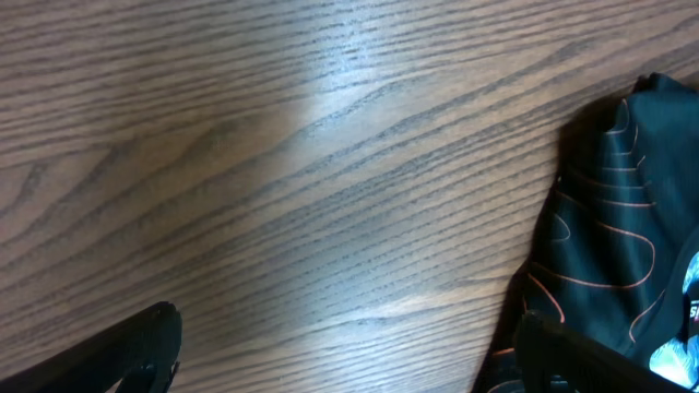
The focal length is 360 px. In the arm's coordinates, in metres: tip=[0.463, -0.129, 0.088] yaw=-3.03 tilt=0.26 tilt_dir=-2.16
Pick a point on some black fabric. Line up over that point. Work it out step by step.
Black fabric: at (601, 276)
Spot straight below the gripper: (317, 217)
Offset right in the image ≈ 0.164 m
Offset up in the image ≈ -0.037 m
Image right, in the arm's axes = (cos(yaw), sin(yaw)) = (cos(-3.03), sin(-3.03)) = (-0.994, -0.111)
Image up, in the arm's axes = (-sin(yaw), cos(yaw)) = (0.111, -0.994)
Move = offset right * image right + offset up * image up = 0.164 * (-0.994, -0.111) + (-0.037) * (0.111, -0.994) = (-0.167, 0.019) m
New position = tip + move = (0.463, -0.129) + (-0.167, 0.019) = (0.296, -0.110) m
Distance to move = sqrt((-0.167)^2 + 0.019^2) = 0.168 m
Already lined up (within 0.02 m)? 0.168 >= 0.02, so no
